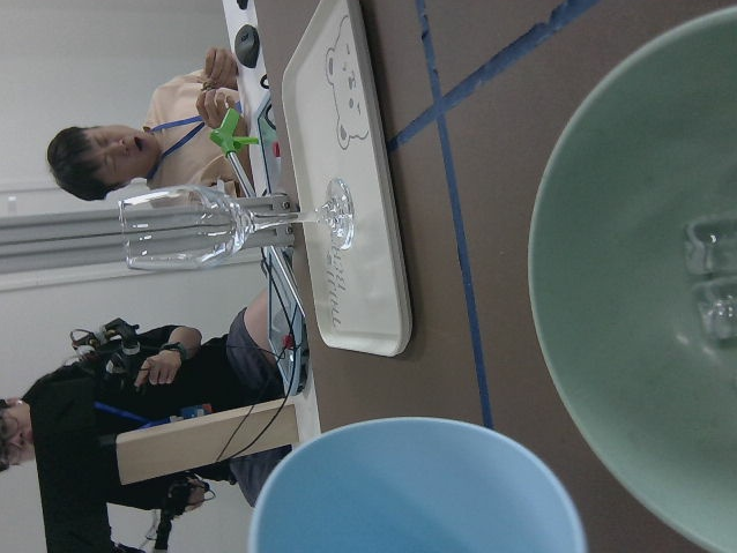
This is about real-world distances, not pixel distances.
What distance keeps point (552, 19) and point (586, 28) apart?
2.9 cm

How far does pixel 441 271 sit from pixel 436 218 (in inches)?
1.58

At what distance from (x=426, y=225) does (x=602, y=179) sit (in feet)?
0.71

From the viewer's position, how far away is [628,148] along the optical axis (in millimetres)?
179

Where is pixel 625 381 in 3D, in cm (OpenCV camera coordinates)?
(9.0, 3.7, 18.8)

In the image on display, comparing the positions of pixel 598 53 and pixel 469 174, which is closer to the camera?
pixel 598 53

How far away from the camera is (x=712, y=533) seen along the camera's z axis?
143 mm

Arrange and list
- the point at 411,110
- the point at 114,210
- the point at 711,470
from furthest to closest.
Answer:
the point at 114,210 → the point at 411,110 → the point at 711,470

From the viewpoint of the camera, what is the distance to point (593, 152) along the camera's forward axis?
0.594 feet

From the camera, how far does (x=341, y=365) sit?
1.770 ft

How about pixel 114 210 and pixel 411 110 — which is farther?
pixel 114 210

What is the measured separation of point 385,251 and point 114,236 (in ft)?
1.16

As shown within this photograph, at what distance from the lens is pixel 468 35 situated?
363mm

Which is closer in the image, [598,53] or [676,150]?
[676,150]

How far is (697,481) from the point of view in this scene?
0.16 meters

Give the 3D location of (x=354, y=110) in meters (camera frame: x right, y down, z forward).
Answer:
(-0.015, -0.168, 0.544)

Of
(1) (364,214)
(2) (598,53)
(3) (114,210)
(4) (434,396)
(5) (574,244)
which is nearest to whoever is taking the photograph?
(5) (574,244)

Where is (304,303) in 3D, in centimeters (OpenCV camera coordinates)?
(-8.0, 3.3, 66.8)

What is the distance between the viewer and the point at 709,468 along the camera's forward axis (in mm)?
164

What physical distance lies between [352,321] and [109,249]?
0.32 meters

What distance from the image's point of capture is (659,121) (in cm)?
17.2

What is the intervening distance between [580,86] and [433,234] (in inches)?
5.92

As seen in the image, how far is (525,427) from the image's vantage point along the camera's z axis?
0.945ft
